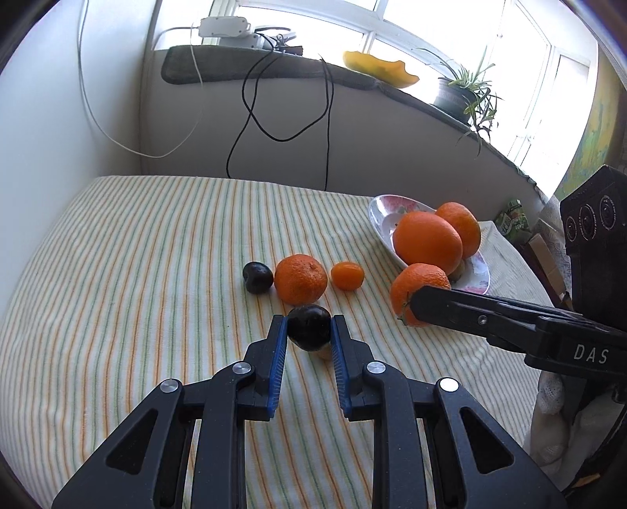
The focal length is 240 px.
What's the z-distance of the surface at (444,103) from the camera? [cm]
Answer: 49.4 cm
Which is at a greater distance from the camera, the surface at (383,389) or the surface at (453,138)?
Answer: the surface at (453,138)
Give me the depth of the surface at (301,169). [cm]
Answer: 50.7 cm
Please report the distance between the lens and the surface at (415,230). [cm]
Answer: 21.1 cm
How far is the surface at (223,152) from where the picture was taken? [cm]
Answer: 43.7 cm
Let me check the distance from the surface at (504,329) to the surface at (453,138). [cm]
Answer: 63.0 cm
How far from the camera would you say the surface at (504,329) is? [cm]
Answer: 7.3 cm
